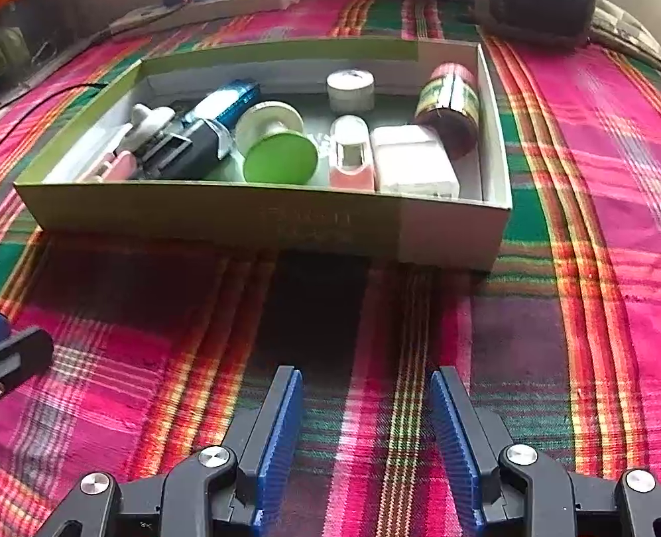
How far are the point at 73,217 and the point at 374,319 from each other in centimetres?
15.7

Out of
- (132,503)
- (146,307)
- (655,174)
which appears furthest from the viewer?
(655,174)

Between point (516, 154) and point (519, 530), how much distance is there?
0.190 m

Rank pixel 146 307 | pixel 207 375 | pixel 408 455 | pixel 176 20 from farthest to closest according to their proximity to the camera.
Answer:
1. pixel 176 20
2. pixel 146 307
3. pixel 207 375
4. pixel 408 455

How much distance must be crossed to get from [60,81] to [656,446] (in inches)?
23.70

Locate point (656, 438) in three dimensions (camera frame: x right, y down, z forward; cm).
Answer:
(11.2, 5.9, 9.9)

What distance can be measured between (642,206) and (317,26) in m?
0.329

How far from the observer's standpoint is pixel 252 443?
8.3 cm

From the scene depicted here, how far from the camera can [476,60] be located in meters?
0.211

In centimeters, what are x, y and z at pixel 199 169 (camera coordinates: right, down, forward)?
(-6.6, -4.9, 19.3)

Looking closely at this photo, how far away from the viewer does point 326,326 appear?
0.473 feet

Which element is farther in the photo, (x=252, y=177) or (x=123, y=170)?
(x=123, y=170)

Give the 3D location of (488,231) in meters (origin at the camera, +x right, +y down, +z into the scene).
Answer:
(0.054, -0.013, 0.134)

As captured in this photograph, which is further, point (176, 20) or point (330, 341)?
point (176, 20)

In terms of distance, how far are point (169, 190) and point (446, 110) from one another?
0.125 metres

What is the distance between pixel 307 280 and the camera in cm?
15.7

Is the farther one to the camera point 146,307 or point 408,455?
point 146,307

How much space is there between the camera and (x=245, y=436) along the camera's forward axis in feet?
0.282

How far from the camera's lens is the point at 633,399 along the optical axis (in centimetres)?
11.0

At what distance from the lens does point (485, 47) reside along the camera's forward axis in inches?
11.89

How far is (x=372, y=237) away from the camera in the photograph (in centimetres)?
14.9

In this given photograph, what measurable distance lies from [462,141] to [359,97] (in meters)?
0.069

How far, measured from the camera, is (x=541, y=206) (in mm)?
171
